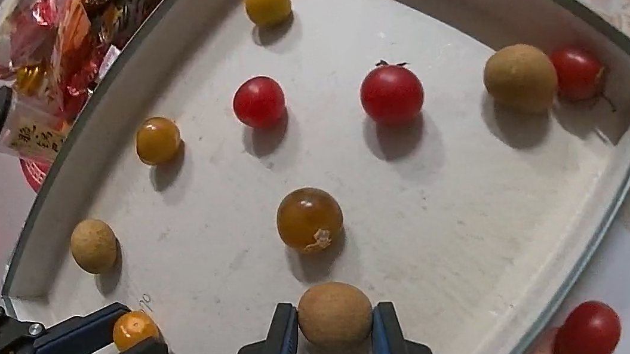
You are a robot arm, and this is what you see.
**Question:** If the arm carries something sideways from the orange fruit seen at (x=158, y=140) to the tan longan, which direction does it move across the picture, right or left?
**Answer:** right

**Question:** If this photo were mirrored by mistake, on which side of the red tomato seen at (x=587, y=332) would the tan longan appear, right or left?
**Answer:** right

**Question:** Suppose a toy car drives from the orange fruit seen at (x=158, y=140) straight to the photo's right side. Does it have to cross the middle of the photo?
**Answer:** yes

